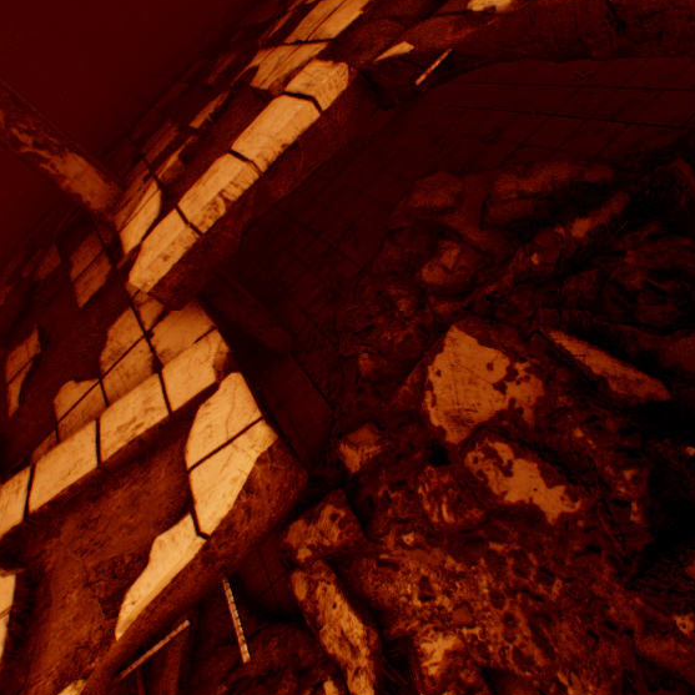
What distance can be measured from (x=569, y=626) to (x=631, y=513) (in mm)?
890

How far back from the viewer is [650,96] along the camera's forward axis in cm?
499

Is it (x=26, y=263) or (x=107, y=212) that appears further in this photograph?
(x=26, y=263)

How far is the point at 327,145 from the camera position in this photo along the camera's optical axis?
108 inches

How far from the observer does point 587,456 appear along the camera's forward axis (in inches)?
111

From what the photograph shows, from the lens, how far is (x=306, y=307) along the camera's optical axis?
6.45m

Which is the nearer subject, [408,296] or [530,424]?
[530,424]

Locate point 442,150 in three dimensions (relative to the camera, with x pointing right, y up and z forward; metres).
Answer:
(1.57, 3.28, 6.71)

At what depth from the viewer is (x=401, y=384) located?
162 inches

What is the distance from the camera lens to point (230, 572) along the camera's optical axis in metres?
2.17

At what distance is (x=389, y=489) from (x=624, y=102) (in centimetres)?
558

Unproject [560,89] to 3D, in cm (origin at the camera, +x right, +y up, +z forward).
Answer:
(311, 377, 593)

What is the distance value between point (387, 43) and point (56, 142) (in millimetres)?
3050

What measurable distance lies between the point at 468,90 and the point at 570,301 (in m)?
5.80

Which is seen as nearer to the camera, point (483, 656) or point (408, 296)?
point (483, 656)

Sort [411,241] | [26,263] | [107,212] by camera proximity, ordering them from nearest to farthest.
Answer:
[107,212]
[411,241]
[26,263]

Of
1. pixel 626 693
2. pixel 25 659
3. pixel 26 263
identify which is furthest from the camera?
pixel 26 263

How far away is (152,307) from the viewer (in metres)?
3.51

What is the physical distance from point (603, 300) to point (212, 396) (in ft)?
9.99

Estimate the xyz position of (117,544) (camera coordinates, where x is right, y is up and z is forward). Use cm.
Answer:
(-130, -111, 221)

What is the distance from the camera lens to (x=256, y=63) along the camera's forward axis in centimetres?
384

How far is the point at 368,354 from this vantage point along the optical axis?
14.7ft

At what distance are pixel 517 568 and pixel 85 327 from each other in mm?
4456
